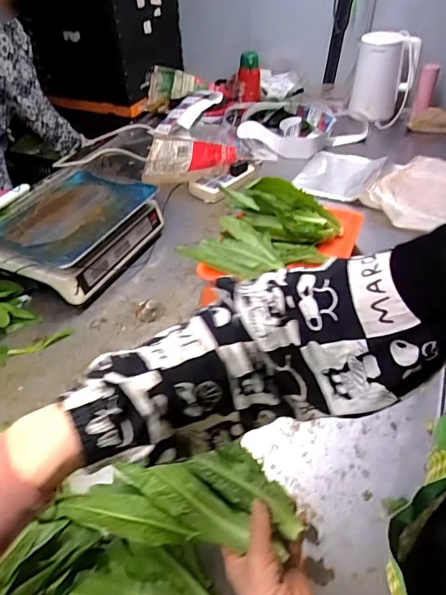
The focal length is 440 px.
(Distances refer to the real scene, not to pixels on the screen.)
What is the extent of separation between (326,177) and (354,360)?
0.948 metres

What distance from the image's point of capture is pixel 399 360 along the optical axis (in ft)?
1.037

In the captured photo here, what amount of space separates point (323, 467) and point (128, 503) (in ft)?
0.894

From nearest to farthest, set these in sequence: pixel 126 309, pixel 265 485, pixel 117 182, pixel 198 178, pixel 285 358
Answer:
pixel 285 358 → pixel 265 485 → pixel 126 309 → pixel 117 182 → pixel 198 178

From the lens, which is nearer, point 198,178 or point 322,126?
point 198,178

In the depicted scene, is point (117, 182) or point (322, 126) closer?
point (117, 182)

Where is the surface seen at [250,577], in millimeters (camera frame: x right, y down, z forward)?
(26, 270, 429)

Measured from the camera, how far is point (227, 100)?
156.2cm

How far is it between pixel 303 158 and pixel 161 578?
1.137 meters

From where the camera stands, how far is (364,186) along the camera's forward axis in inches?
45.00

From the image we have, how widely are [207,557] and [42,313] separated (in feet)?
1.808

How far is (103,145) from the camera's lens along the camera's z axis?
4.559ft

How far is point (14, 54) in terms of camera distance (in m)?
1.112

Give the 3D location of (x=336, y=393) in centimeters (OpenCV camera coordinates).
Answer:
(9.3, 7.9, 36.6)

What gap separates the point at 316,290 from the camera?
338 millimetres

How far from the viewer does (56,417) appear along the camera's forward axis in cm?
31.4

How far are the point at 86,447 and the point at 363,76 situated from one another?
1.386 meters

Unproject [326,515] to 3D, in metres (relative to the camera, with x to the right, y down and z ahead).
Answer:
(0.132, 0.276, 0.562)

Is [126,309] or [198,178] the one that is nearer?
[126,309]

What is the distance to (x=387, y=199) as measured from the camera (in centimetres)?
108.1

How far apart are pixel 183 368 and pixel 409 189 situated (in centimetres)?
97.9

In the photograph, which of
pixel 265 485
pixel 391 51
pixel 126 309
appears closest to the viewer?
pixel 265 485

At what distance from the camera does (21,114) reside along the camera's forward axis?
120.6cm
